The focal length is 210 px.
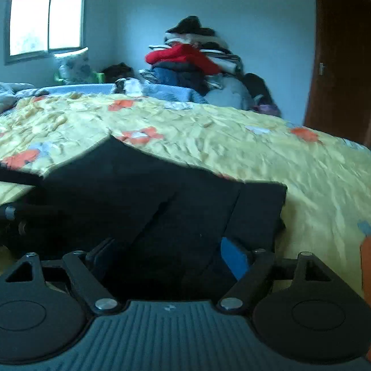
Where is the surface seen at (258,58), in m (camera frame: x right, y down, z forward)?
(0.827, -1.404, 1.964)

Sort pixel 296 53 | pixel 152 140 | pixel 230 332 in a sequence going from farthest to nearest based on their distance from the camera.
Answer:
pixel 296 53 > pixel 152 140 > pixel 230 332

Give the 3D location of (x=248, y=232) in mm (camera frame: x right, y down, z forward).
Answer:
(47, 33, 148)

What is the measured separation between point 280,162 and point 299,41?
90.23 inches

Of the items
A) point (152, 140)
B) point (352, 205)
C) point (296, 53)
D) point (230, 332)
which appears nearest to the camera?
point (230, 332)

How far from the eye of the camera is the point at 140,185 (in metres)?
0.215

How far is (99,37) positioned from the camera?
2.261 meters

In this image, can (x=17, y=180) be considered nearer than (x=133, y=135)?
Yes

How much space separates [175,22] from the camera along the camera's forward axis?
2081mm

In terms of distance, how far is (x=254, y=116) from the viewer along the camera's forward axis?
0.591m

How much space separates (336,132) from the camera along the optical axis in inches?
74.86

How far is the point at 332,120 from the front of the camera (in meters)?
1.879

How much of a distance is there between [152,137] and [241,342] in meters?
0.394

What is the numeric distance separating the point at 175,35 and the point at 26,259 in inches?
92.58

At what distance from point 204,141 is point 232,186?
8.15 inches

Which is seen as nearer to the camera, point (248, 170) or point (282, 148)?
point (248, 170)

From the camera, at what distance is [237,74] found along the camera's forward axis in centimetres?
196.3

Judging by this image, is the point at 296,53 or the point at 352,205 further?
the point at 296,53

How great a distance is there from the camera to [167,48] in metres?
1.885

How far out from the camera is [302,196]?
24.9 centimetres

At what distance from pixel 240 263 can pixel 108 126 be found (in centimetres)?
45.3

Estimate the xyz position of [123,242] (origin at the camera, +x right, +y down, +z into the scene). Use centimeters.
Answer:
(-4.3, 4.0, 14.0)

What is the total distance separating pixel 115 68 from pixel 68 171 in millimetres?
2869
